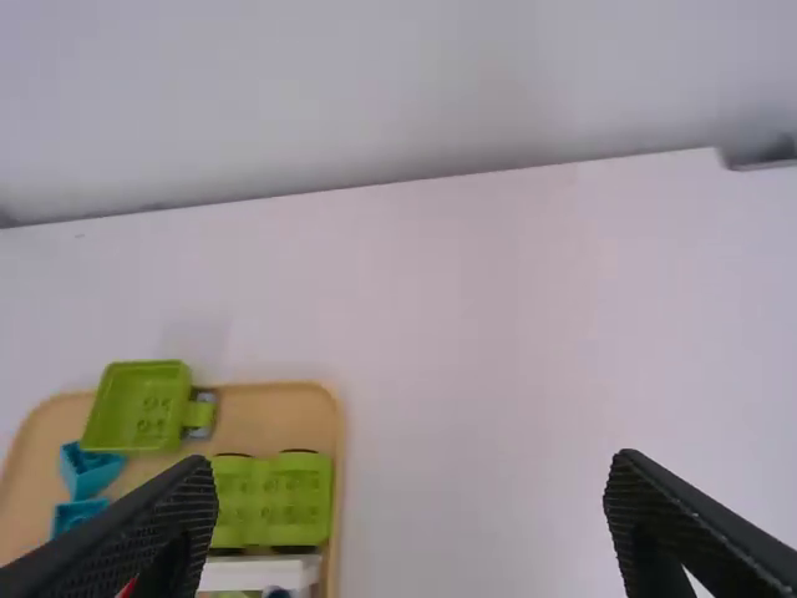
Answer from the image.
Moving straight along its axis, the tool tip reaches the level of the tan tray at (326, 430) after 20.4 centimetres.
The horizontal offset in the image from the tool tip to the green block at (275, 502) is 8.7 centimetres to the left.
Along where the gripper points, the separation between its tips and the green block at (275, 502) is 15.4 centimetres.
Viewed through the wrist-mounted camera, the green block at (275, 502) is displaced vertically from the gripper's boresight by 18.0 centimetres down.
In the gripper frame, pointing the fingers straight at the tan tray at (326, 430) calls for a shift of 6.0 centimetres to the left and 16.3 centimetres down.
